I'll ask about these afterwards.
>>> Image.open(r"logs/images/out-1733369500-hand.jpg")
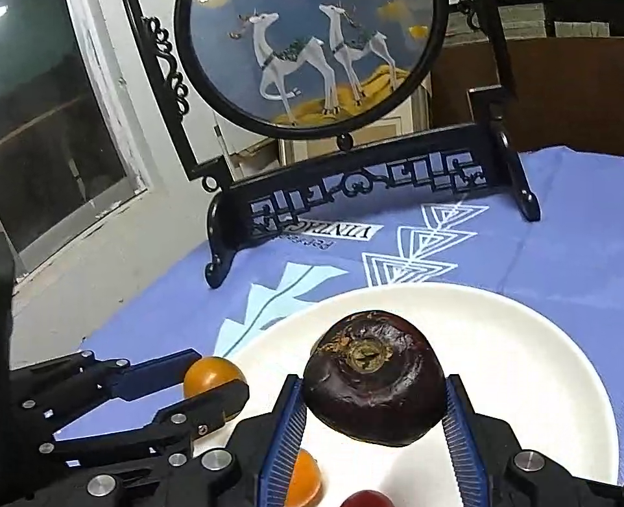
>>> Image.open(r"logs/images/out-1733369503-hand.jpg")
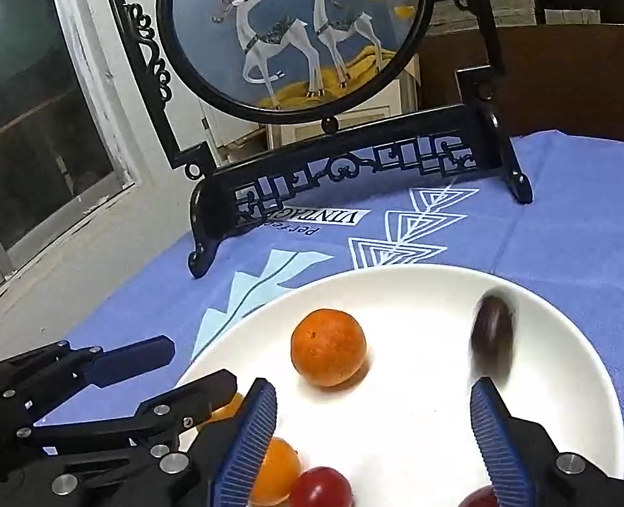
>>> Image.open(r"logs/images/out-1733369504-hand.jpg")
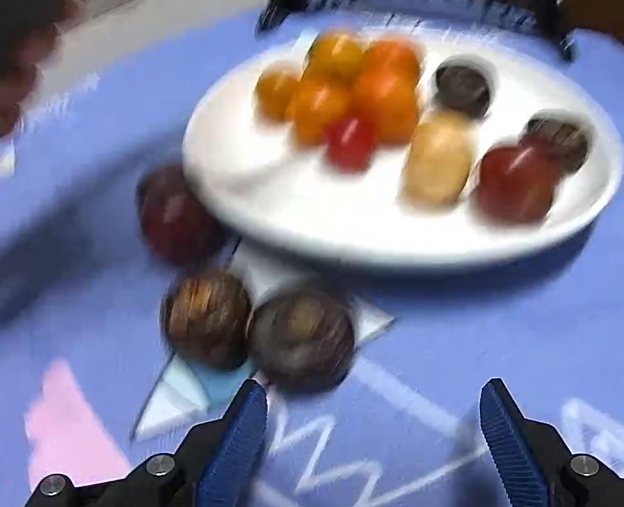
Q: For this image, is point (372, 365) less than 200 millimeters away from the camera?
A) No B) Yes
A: B)
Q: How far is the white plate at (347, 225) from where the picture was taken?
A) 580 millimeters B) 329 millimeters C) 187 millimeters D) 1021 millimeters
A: C)
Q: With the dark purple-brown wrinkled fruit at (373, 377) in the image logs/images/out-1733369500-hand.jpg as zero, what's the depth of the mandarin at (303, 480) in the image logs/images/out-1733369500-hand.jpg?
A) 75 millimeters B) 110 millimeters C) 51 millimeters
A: A)
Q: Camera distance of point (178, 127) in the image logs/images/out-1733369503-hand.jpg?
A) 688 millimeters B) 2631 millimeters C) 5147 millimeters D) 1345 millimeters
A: D)
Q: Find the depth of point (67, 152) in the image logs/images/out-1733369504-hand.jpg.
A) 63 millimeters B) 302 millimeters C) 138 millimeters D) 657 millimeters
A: B)
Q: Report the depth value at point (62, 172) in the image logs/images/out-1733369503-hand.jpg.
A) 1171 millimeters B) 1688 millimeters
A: A)
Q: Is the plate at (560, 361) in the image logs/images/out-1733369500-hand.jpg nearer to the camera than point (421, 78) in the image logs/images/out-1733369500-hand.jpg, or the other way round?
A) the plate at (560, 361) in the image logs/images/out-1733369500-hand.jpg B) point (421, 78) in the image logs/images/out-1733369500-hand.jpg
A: A)
